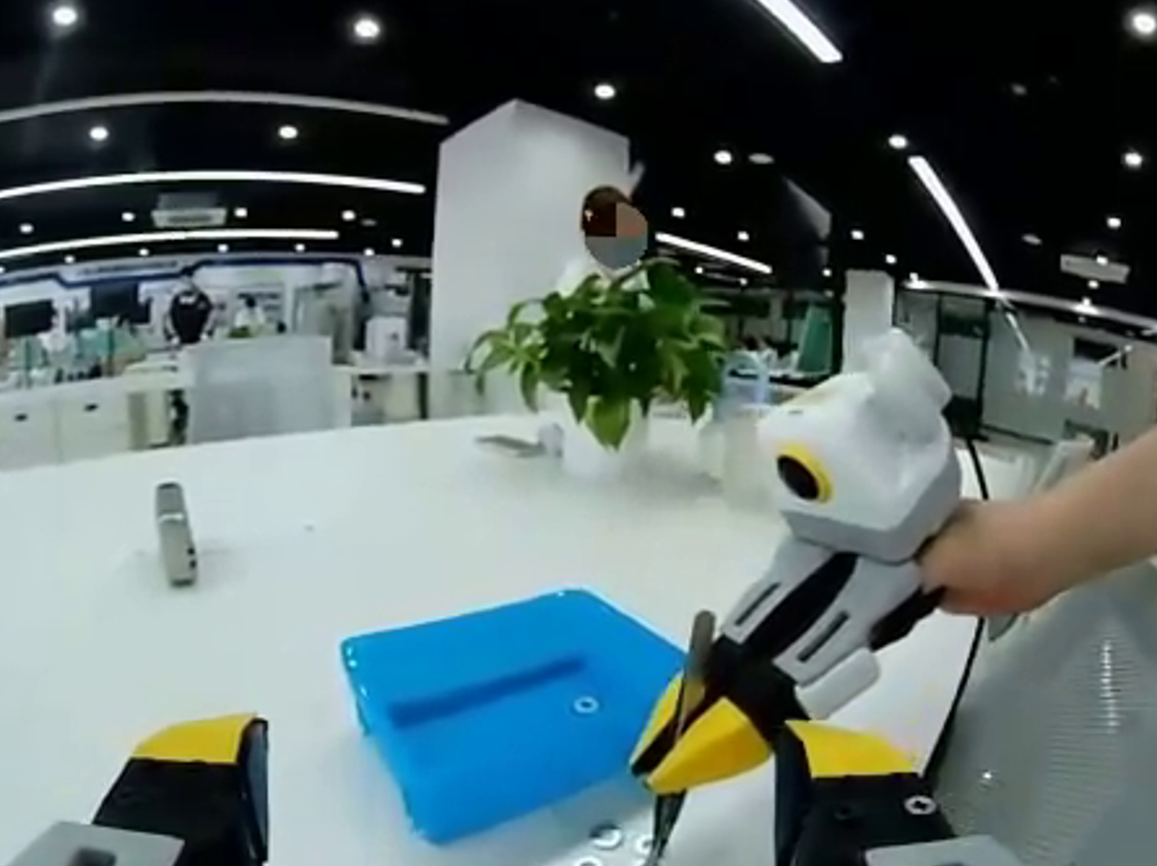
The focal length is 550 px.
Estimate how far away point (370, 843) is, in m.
0.204
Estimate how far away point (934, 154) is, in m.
2.437
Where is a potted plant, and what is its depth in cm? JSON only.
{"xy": [627, 341], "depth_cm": 73.2}
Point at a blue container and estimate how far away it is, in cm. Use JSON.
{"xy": [505, 708], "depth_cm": 31.2}
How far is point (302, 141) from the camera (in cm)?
353.6
